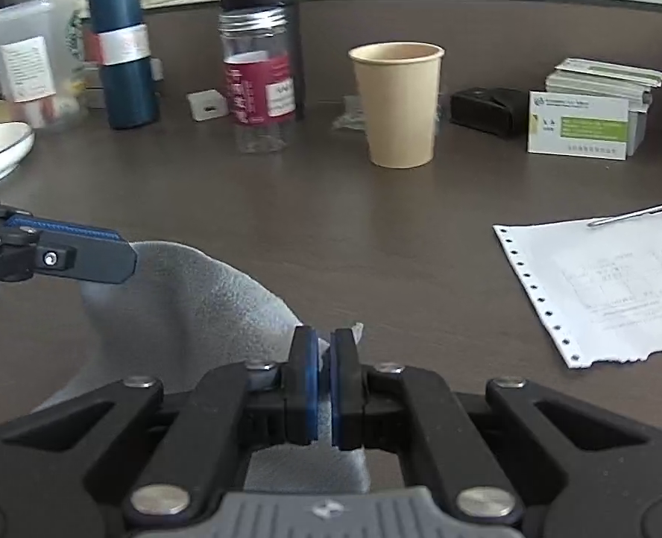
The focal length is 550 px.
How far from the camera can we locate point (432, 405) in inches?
3.36

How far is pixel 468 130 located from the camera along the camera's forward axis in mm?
513

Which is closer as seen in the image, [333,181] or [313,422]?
[313,422]

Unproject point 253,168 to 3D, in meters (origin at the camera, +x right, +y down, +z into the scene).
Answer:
(-0.068, -0.087, 0.476)

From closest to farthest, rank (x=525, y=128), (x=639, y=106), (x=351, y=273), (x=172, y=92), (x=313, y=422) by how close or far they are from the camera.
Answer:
(x=313, y=422), (x=351, y=273), (x=639, y=106), (x=525, y=128), (x=172, y=92)

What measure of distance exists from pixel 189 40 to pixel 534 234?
1.691ft

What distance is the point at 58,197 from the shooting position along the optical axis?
0.46 meters

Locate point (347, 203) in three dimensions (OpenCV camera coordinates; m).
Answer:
(0.012, -0.047, 0.403)

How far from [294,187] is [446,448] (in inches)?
14.85

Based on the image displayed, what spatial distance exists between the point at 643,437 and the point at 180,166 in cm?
48.1

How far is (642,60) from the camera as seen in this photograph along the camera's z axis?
0.45 meters

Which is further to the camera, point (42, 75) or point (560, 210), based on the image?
point (42, 75)

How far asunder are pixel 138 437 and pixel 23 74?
2.236 feet

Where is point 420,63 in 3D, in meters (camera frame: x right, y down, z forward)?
(0.068, -0.154, 0.394)

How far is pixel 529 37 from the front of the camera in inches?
19.37

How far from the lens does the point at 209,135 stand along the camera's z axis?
563mm

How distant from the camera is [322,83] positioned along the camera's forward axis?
2.013ft

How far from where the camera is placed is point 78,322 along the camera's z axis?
0.982 ft

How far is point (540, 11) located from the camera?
474 millimetres

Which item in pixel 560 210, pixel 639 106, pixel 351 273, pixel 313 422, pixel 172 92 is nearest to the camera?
pixel 313 422

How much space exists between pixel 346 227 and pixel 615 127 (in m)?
0.26

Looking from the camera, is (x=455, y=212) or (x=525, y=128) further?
(x=525, y=128)

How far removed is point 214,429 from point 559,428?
52mm
